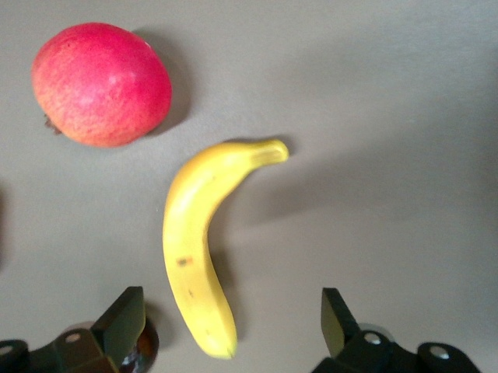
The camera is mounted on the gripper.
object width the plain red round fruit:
73 mm
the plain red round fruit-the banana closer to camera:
the plain red round fruit
